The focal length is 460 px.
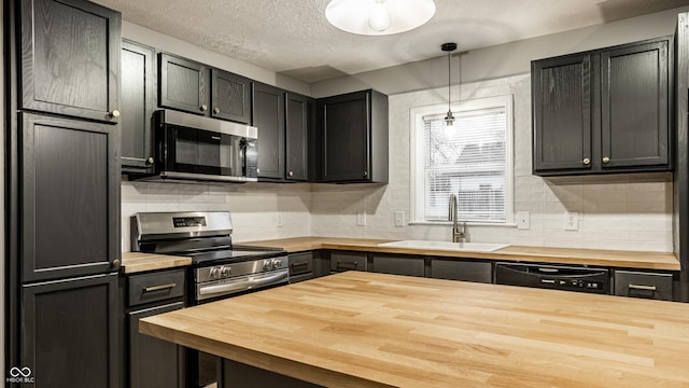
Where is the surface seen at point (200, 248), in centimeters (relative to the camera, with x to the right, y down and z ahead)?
(-107, 41, 345)

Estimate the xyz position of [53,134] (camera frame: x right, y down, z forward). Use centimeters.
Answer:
(-141, -29, 223)

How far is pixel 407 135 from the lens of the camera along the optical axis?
4129mm

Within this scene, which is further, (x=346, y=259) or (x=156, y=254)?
(x=346, y=259)

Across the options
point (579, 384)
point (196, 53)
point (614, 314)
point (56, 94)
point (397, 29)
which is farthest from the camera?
point (196, 53)

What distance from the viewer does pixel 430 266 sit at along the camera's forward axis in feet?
10.6

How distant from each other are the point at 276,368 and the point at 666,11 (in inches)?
132

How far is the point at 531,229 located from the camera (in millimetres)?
3492

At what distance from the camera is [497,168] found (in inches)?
146

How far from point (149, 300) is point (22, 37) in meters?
1.43

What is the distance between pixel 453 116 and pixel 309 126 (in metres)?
1.29

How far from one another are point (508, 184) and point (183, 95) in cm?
250

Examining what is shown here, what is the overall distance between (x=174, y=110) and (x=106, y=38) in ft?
2.26

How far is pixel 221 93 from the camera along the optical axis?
340 cm

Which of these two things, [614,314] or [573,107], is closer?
[614,314]

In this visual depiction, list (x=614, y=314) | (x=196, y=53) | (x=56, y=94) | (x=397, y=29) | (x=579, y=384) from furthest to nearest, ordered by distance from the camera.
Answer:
(x=196, y=53) > (x=56, y=94) > (x=397, y=29) > (x=614, y=314) > (x=579, y=384)

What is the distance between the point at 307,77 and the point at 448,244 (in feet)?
6.88

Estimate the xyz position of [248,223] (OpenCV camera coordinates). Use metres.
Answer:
(-0.84, 0.26, 4.02)

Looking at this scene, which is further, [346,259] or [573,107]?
[346,259]

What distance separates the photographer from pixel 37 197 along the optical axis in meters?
2.16

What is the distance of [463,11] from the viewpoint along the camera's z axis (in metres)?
2.98

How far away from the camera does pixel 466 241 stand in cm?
378

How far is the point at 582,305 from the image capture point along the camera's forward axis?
1.44 metres
